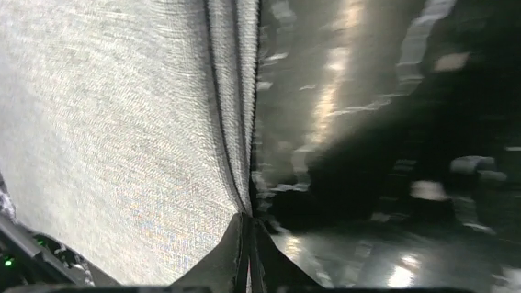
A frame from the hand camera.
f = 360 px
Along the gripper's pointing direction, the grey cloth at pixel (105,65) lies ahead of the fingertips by fifty-six millimetres.
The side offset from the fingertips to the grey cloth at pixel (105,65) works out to sixty-two millimetres left.
